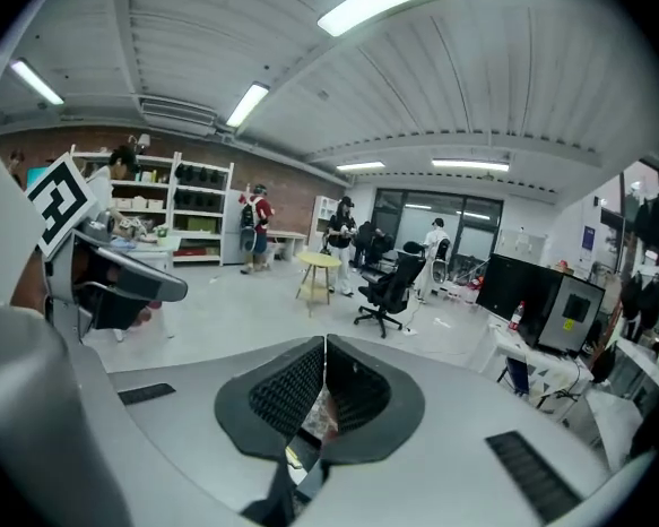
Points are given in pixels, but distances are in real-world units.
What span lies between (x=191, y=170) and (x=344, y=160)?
3.368m

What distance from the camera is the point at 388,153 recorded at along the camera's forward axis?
311.0 centimetres

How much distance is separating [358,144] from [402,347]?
3.505 meters

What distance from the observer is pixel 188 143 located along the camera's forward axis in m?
2.298

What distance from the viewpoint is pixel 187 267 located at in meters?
2.625

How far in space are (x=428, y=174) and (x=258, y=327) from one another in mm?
4739

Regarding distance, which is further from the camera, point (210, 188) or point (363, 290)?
point (210, 188)

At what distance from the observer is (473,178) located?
291.5 cm

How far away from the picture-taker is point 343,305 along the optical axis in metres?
2.527

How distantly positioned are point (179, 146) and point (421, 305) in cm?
556.1

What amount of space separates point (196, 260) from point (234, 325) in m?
2.029

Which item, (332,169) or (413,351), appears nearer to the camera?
(413,351)

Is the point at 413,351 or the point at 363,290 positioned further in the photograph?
the point at 363,290

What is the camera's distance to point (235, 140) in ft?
8.834

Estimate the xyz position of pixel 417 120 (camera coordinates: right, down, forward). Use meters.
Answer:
(1.267, -2.000, 1.811)

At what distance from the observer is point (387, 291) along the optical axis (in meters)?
1.834

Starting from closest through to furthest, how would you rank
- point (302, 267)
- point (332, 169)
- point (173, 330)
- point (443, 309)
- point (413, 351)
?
point (173, 330) < point (413, 351) < point (443, 309) < point (302, 267) < point (332, 169)

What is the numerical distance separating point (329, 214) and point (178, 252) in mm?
4047

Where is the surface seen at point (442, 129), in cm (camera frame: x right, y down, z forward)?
(166.7, -192.2, 181.4)

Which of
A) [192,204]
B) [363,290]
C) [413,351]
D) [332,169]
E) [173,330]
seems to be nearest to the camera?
[173,330]

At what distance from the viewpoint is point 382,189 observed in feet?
15.610

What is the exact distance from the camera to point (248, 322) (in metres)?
1.731

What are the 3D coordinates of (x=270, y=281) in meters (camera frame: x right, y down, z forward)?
(-1.039, 0.318, 2.925)
